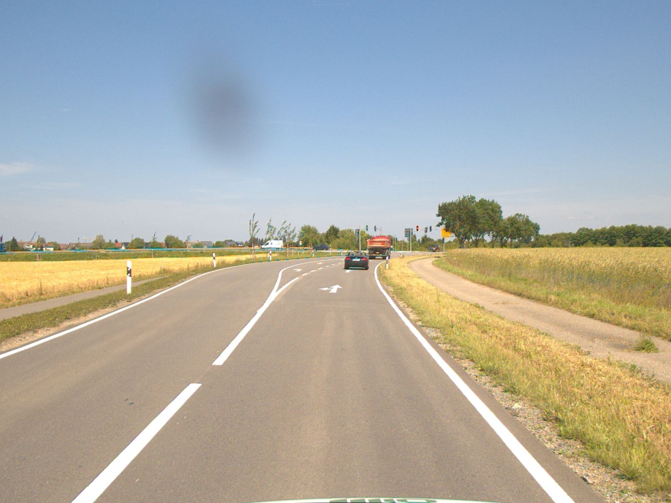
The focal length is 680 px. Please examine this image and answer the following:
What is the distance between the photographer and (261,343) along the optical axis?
424 inches

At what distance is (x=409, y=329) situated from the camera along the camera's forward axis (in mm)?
12679

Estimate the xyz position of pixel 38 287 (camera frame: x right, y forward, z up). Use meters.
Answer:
(-14.29, 32.91, -1.65)

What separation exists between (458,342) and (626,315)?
7024mm

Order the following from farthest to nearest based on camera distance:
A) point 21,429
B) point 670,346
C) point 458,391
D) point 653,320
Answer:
1. point 653,320
2. point 670,346
3. point 458,391
4. point 21,429

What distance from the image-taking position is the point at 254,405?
656 cm

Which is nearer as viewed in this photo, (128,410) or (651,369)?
(128,410)

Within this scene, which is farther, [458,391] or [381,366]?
[381,366]

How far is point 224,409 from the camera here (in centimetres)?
637

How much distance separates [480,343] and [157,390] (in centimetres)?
535

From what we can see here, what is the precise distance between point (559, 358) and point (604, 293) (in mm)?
13124

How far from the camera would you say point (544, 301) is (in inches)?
848

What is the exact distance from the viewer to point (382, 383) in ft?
25.0

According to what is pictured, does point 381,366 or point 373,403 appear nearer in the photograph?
point 373,403

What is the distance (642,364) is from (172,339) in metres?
7.16

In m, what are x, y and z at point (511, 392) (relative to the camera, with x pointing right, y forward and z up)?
(1.93, 7.39, -1.47)

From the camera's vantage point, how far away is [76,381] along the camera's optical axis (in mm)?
7738

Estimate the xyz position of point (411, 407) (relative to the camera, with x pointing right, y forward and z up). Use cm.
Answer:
(73, 652, -143)

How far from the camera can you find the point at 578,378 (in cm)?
779

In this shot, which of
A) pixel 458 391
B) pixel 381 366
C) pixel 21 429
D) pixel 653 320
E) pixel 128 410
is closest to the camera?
pixel 21 429

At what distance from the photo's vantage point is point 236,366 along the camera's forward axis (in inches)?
337

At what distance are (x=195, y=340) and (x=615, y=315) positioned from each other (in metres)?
10.5

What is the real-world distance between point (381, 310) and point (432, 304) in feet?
6.38
